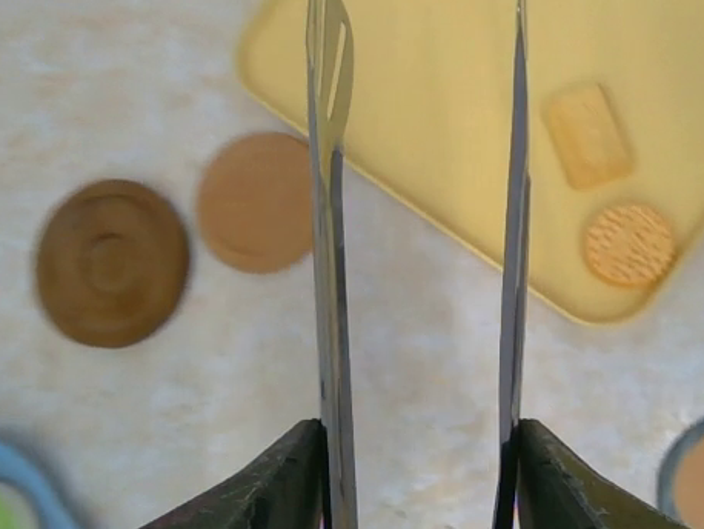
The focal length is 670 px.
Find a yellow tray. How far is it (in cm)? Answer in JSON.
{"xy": [698, 39], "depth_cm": 38.1}
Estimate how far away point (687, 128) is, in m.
0.38
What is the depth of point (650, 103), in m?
0.38
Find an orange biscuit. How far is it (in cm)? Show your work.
Pixel: (630, 249)
Edge pixels: (584, 245), (675, 245)
Span in the image = 675 - 584 = 91 px
True span ≈ 4.9 cm
Distance = focal length × true span / span in the image = 670 × 4.9 / 91 = 36.1 cm
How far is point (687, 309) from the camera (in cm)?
37.0
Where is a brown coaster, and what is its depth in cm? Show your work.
Pixel: (114, 243)
Edge pixels: (112, 180), (112, 346)
Span in the image = 346 - 180 = 166 px
True span ≈ 10.8 cm
Distance = focal length × true span / span in the image = 670 × 10.8 / 166 = 43.6 cm
